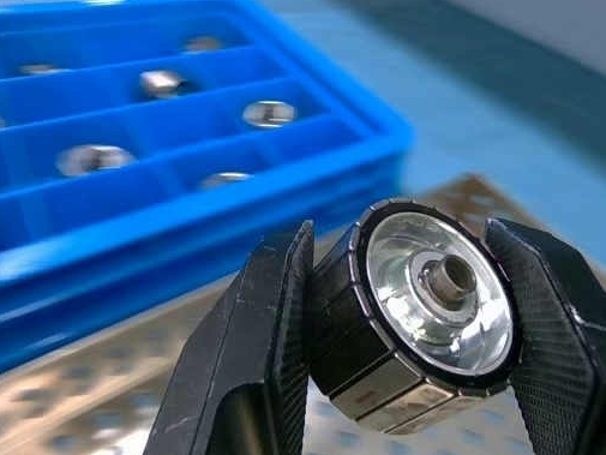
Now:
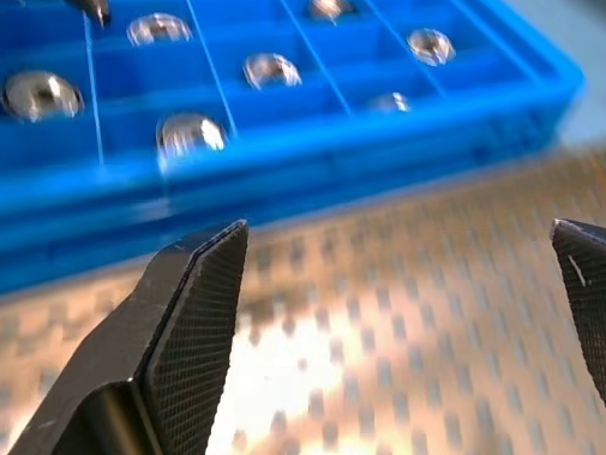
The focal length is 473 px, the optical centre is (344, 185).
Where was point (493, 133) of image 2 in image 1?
[326, 198]
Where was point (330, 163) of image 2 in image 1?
[146, 258]
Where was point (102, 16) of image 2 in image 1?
out of view
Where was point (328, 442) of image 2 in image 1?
out of view
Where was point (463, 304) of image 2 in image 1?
hidden
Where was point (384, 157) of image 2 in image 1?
[210, 241]
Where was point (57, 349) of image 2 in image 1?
out of view
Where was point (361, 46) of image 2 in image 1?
[197, 122]
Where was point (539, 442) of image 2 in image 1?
out of view
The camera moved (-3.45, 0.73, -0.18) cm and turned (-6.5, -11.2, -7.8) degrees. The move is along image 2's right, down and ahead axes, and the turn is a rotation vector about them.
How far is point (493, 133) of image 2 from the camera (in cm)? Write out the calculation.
In image 1: (326, 198)
Lens distortion: small
Without the rotation = (326, 198) rotated by (6.5, 11.2, 7.8) degrees = (421, 148)
Disparity in x = 421 - 493 = -72 px
Pixels from centre = 421 - 344 = 77 px
Depth = (focal length · move right - pixels from centre · move ahead) / disparity = (473 · (-3.45) - 77 · (-0.18)) / (-72) = (-1631.85 - (-13.86)) / (-72) = -1617.99 / (-72) = 22.5 cm
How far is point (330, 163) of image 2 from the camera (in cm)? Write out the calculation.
In image 1: (146, 258)
Lens distortion: small
Without the rotation = (146, 258) rotated by (6.5, 11.2, 7.8) degrees = (245, 182)
Disparity in x = 245 - 330 = -85 px
Pixels from centre = 245 - 344 = -99 px
Depth = (focal length · move right - pixels from centre · move ahead) / disparity = (473 · (-3.45) - (-99) · (-0.18)) / (-85) = (-1631.85 - 17.82) / (-85) = -1649.67 / (-85) = 19.4 cm
